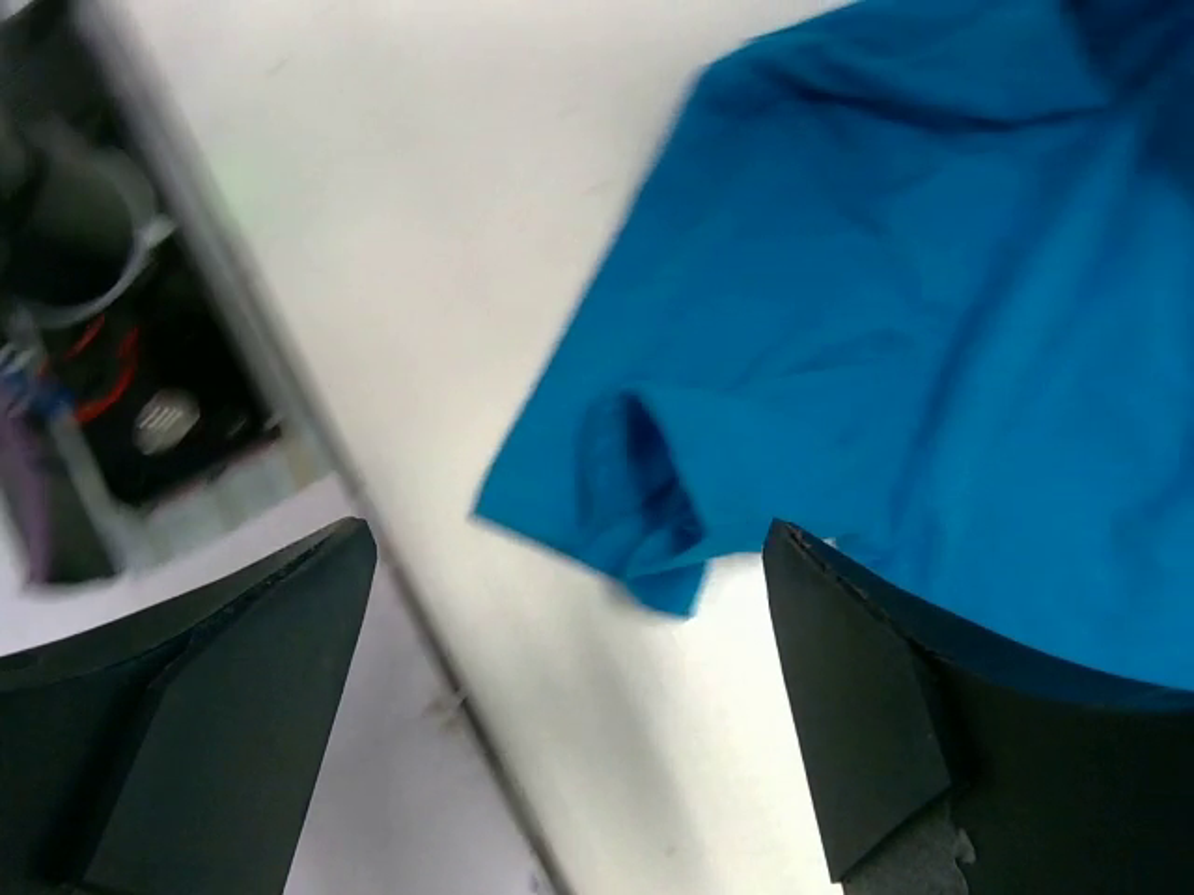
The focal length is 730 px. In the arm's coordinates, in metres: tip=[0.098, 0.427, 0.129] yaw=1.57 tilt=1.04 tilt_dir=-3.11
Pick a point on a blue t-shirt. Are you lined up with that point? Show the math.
Blue t-shirt: at (885, 317)
Where the gripper would land if lowered vertically: (595, 553)
Offset right in the image ≈ 0.104 m
Offset up in the image ≈ 0.085 m
Image right, in the arm's axes = (cos(yaw), sin(yaw)) = (cos(1.57), sin(1.57)) = (0.001, 1.000)
Image up, in the arm's axes = (-sin(yaw), cos(yaw)) = (-1.000, 0.001)
Move = offset right × image right + offset up × image up = 0.104 × (0.001, 1.000) + 0.085 × (-1.000, 0.001) = (-0.085, 0.104) m
New position = tip + move = (0.098, 0.427) + (-0.085, 0.104) = (0.013, 0.531) m
Distance to move = √((-0.085)² + 0.104²) = 0.134 m
Lined up (within 0.02 m)? 0.134 ≥ 0.02, so no
